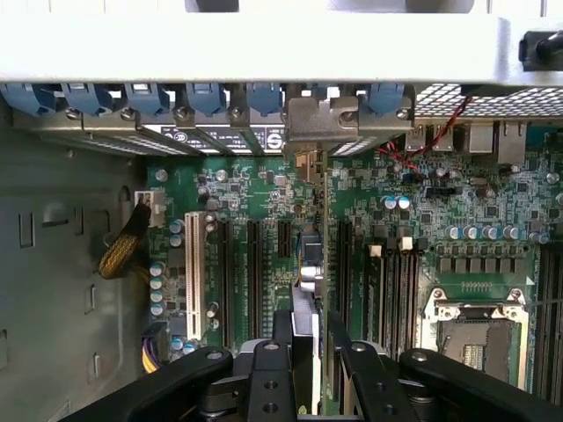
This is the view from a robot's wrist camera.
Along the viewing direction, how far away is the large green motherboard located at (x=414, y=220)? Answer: 0.239 m or so.
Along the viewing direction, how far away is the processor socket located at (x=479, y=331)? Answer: 0.243 m or so.
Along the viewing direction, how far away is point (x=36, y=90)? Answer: 0.115 m or so.
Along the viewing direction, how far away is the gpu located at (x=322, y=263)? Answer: 0.144 m or so.
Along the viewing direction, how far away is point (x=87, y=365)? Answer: 0.181 m or so.
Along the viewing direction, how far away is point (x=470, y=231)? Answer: 0.231 m or so.
